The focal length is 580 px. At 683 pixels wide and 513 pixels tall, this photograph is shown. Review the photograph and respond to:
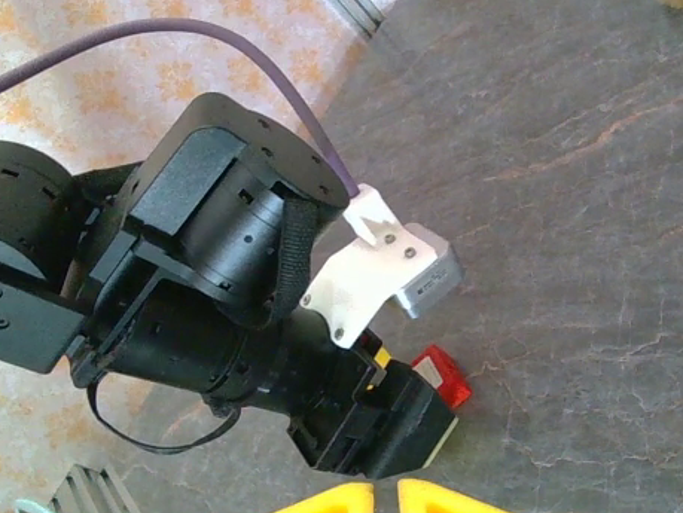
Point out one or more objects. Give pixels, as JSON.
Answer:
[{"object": "padlock", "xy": [444, 379]}]

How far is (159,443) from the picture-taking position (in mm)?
602

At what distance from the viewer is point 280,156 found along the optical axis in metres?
0.227

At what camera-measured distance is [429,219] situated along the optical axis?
483mm

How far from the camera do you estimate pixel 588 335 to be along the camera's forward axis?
0.313m

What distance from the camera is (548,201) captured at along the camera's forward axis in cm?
39.4

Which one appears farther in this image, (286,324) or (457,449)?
(457,449)

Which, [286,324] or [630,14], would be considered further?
[630,14]

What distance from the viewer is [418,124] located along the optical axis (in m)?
0.585

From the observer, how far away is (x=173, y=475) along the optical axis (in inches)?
21.58

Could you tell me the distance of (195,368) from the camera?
0.255m

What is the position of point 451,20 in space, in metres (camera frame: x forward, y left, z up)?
(0.667, -0.126, 0.268)

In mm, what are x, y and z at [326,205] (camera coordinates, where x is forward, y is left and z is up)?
(226, 5, 19)

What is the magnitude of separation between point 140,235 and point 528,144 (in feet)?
1.052

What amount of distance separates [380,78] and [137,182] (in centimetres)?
53.2

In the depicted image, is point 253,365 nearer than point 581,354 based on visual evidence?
Yes

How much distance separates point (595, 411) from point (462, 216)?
0.672 feet

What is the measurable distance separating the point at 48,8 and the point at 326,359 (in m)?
0.590
